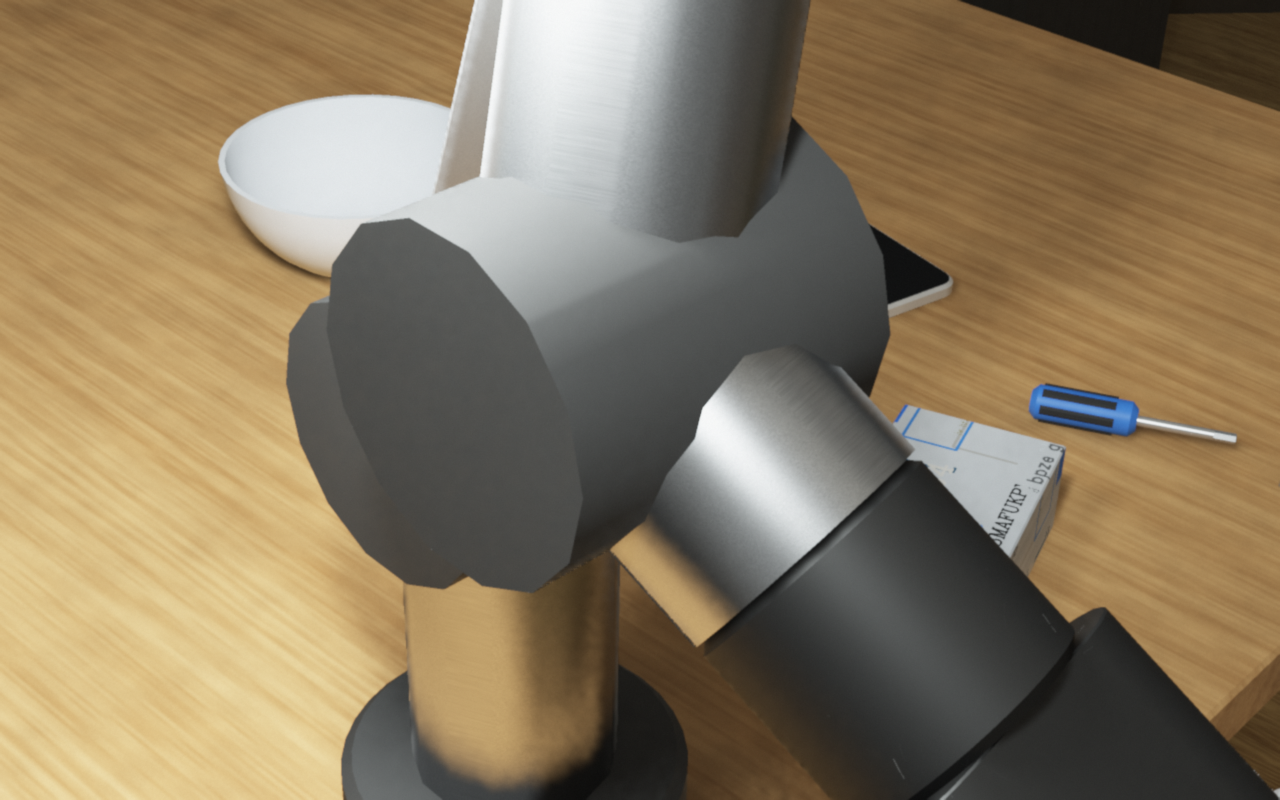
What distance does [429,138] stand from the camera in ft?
3.581

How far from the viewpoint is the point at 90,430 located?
92.7cm

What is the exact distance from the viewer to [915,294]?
1.026 m

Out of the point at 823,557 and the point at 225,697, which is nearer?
the point at 823,557

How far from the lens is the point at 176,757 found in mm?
754

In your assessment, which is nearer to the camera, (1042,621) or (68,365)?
(1042,621)

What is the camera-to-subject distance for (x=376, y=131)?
109.8 centimetres

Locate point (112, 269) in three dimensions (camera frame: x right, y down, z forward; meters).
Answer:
(-0.271, -0.067, 1.047)

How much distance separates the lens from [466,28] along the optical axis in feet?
4.291

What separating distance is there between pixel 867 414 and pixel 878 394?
494mm

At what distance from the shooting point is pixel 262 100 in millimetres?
1215

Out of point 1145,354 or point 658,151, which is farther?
point 1145,354

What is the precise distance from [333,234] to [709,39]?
1.859 ft

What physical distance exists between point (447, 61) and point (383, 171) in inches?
7.41

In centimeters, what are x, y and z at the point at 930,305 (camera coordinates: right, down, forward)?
(14.7, -4.8, 103.3)

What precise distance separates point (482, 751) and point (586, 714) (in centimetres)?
3.6

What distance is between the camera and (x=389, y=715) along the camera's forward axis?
2.374 ft
